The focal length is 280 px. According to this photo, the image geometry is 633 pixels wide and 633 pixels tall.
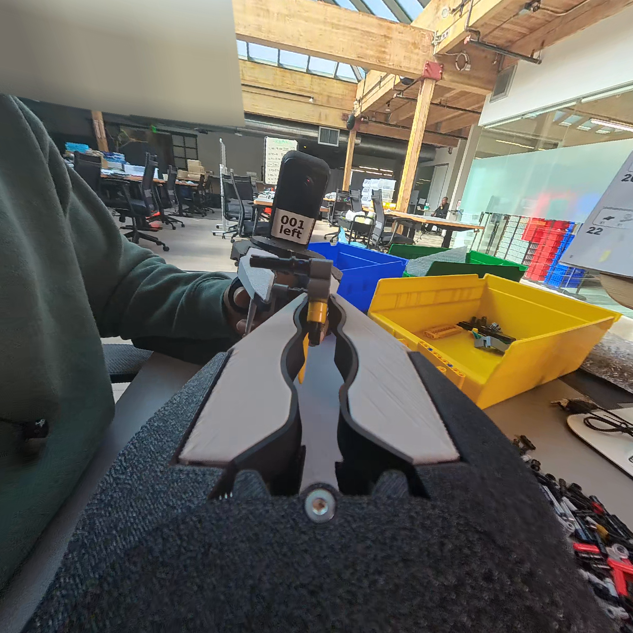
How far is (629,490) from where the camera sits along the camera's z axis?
0.242 meters

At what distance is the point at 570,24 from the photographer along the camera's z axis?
12.398 ft

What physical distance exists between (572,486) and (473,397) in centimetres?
10.3

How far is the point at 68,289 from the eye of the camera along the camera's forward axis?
0.770 ft

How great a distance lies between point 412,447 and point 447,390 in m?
0.024

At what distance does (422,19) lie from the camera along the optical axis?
493.7 centimetres

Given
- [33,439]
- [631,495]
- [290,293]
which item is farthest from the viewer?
[631,495]

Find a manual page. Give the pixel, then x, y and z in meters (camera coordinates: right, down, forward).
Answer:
(622, 220), at (0.319, -0.099, 0.286)

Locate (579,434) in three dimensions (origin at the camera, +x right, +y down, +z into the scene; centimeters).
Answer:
(28.8, 12.9, 29.6)

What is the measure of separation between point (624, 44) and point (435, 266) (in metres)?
5.115

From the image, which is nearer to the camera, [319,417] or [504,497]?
[504,497]

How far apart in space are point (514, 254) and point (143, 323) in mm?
5818

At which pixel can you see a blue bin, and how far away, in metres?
[361,271], 0.503 metres

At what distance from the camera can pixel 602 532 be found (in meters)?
0.200

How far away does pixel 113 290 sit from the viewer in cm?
35.5

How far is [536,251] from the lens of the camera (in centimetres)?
439.4

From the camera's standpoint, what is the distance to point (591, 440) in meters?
0.289

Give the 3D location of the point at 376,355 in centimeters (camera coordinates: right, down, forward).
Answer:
(2.0, 1.3, 9.3)
